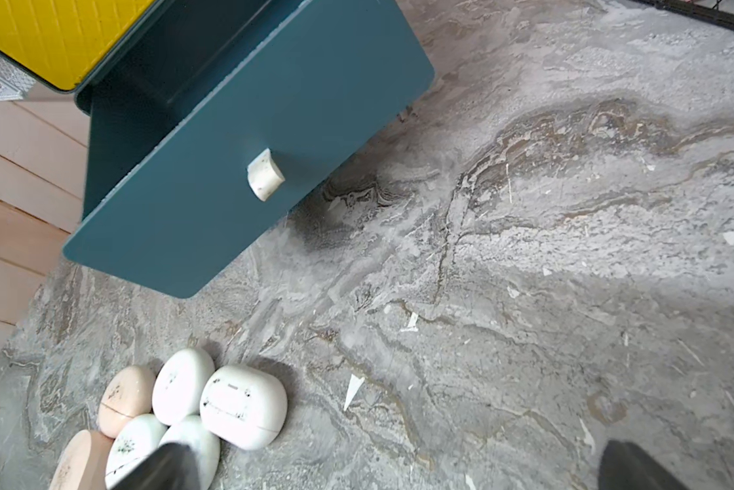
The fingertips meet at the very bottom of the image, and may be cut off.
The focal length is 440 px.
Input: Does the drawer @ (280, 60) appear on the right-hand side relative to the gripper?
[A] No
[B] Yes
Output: A
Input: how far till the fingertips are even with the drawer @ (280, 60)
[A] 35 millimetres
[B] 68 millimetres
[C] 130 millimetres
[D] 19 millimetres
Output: C
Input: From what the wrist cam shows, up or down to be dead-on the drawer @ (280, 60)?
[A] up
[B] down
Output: A
